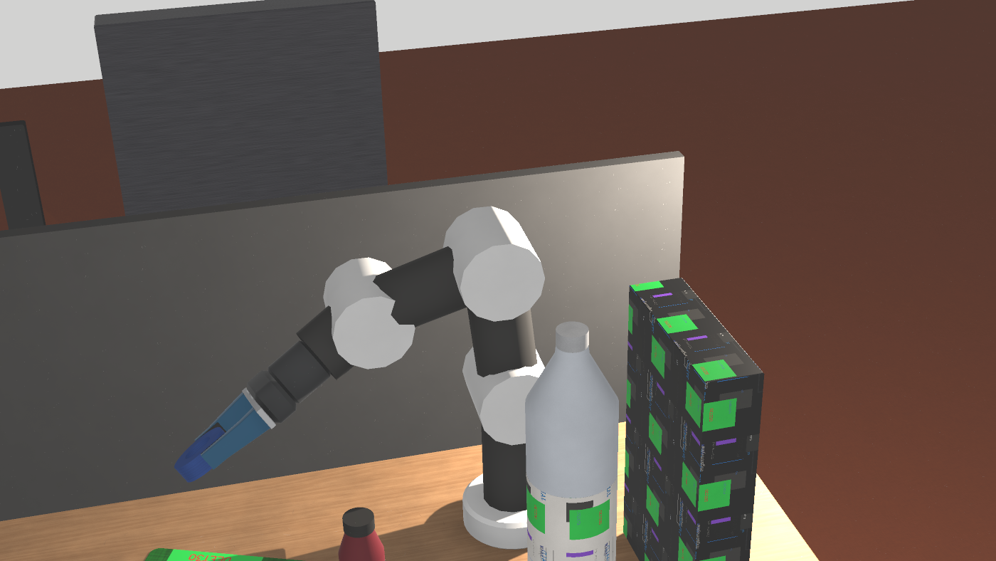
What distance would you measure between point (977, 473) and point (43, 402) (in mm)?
2077

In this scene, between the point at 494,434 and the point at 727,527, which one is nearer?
the point at 727,527

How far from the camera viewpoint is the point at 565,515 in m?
1.258

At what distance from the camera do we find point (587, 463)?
4.044 ft

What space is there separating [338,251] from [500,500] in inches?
14.99

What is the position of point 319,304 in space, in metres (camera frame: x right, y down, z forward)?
(-0.218, 0.029, 1.636)

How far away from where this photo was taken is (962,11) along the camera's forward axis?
599.4 centimetres

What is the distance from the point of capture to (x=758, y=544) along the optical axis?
1.426 m

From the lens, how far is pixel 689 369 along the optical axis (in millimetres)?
1179

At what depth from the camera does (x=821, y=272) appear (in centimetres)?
377.4

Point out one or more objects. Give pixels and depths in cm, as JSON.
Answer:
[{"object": "box", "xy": [688, 430], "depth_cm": 120.3}]

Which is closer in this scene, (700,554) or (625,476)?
(700,554)

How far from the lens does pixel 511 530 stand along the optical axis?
4.631 feet

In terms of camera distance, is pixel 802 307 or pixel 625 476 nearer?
pixel 625 476

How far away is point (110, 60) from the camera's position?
11.261ft

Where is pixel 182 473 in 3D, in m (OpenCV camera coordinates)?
(-0.314, 0.191, 1.329)

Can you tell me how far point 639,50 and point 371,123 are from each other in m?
2.199

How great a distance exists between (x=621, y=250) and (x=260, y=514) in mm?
560
